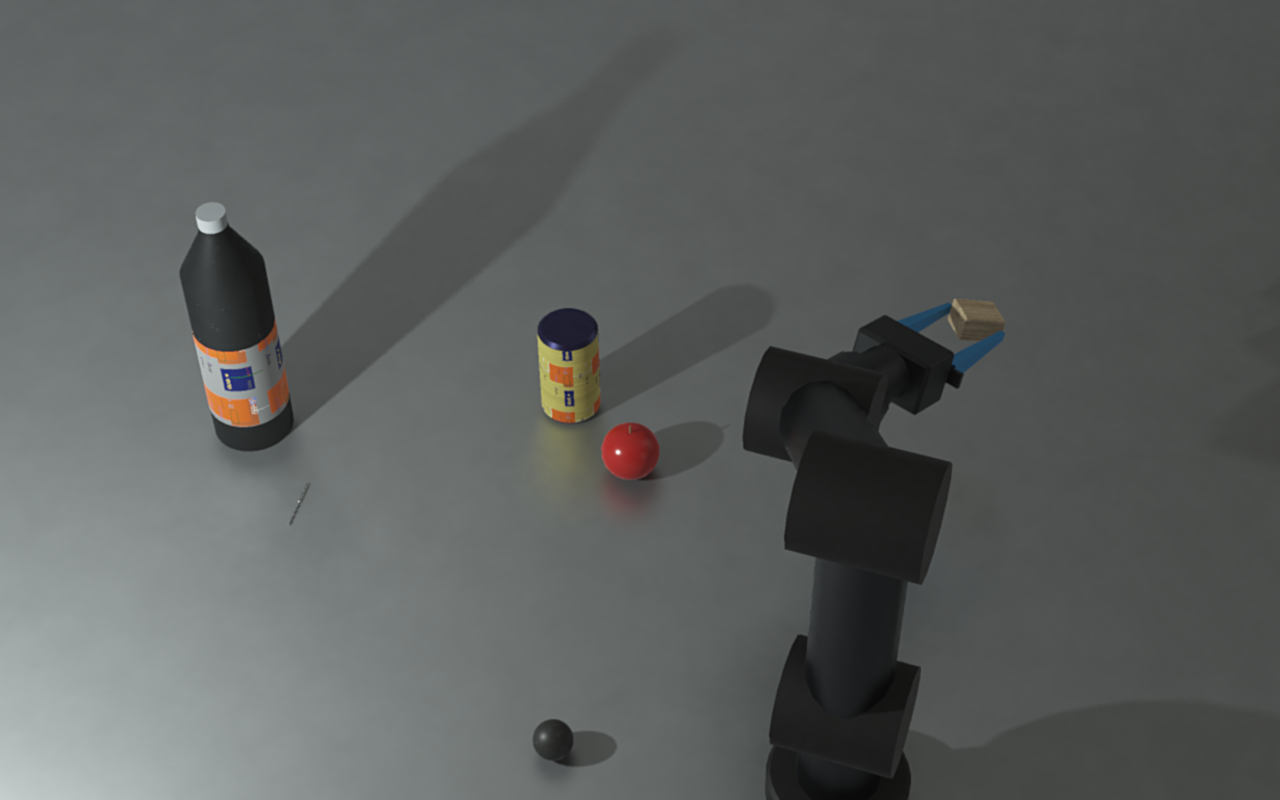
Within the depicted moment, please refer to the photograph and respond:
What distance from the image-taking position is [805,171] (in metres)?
2.63

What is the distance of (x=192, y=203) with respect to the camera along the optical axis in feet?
8.52

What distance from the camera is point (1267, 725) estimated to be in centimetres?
204.8

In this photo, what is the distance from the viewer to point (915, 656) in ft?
6.92

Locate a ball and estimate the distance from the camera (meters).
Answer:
[553,739], 2.001 meters

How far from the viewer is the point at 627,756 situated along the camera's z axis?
2030 mm

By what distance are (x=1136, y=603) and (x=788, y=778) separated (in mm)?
438

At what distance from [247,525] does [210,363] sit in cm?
17.7

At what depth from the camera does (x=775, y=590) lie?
7.117 ft

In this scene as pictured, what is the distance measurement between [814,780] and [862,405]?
34.8 centimetres

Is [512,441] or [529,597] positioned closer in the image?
[529,597]

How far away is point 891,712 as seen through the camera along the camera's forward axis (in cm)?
183.7

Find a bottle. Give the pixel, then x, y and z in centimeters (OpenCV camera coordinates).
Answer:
(235, 335), at (-42.1, -6.7, 218.2)

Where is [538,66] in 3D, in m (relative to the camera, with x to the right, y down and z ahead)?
(-0.135, -0.442, 2.782)

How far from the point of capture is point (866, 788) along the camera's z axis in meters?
1.93

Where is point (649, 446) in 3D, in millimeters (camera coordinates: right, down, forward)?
(10, 50, 2244)

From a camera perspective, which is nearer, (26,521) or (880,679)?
(880,679)

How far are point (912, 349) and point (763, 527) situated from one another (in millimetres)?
277

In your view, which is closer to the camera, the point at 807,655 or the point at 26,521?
the point at 807,655
